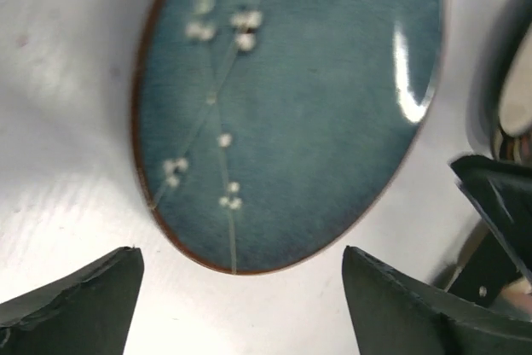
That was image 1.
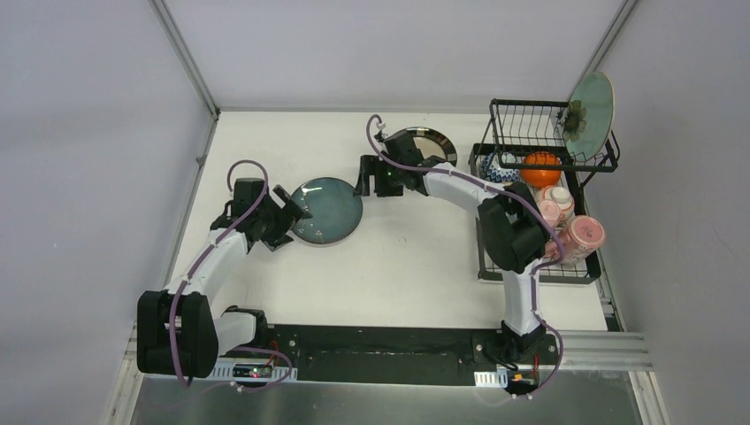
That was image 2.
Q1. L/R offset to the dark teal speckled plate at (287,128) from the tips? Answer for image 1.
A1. 37mm right.

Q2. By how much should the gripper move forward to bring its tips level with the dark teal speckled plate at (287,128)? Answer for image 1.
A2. 107mm.

